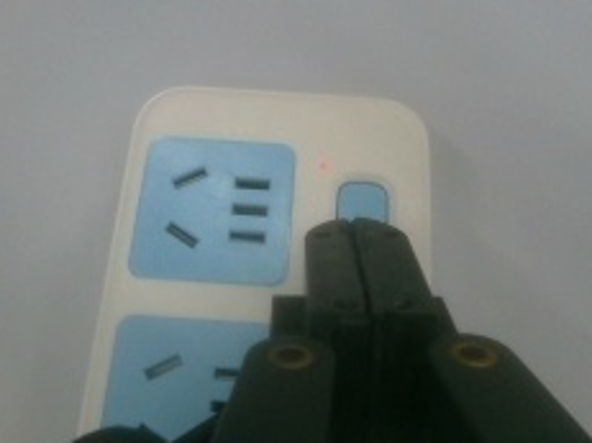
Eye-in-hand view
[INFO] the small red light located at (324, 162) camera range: 13 cm
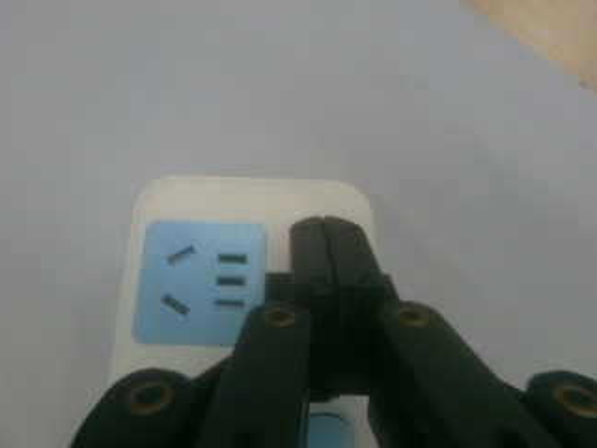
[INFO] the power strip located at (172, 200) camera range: 12 cm
